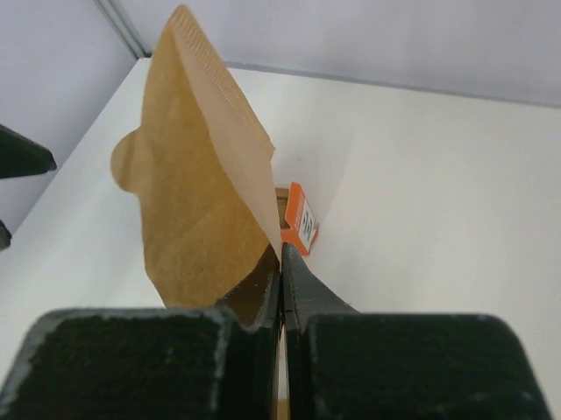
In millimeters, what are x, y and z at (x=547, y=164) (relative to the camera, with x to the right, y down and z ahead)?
(358, -65, 462)

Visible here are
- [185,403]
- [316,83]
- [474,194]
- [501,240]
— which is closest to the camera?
[185,403]

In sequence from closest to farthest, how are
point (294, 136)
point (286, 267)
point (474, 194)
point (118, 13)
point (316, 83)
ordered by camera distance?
1. point (286, 267)
2. point (474, 194)
3. point (294, 136)
4. point (316, 83)
5. point (118, 13)

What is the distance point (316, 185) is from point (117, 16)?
56.1 centimetres

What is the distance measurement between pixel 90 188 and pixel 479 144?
25.35 inches

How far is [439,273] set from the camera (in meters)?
0.429

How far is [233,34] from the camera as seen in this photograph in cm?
62.3

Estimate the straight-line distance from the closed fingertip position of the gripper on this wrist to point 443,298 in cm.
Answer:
34.1

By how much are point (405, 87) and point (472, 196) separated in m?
0.226

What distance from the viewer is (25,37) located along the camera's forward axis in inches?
22.57

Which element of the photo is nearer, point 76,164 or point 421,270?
point 421,270

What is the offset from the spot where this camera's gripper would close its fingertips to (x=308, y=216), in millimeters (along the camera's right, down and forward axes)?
(30, -12, 270)

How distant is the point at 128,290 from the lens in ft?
1.653

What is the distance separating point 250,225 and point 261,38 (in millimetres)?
568

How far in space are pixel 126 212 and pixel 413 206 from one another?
45.2 centimetres

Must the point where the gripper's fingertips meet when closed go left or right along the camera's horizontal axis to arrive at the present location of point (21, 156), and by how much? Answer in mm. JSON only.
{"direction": "left", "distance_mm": 140}

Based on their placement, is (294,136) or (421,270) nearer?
(421,270)

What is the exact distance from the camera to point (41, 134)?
63.9cm

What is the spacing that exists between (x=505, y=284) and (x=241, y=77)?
55.0 centimetres

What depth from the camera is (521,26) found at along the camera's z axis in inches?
16.80

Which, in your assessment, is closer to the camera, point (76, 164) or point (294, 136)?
point (294, 136)

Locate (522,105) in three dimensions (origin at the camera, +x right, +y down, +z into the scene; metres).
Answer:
(0.358, -0.161, 0.509)

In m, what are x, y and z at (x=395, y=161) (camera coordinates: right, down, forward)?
(0.166, -0.076, 0.510)

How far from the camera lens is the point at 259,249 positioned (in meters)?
0.131

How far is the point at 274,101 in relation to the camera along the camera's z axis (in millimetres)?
611

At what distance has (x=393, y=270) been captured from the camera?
441 mm

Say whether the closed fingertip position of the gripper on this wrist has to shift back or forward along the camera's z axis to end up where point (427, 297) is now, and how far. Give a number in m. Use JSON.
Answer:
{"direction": "forward", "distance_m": 0.270}
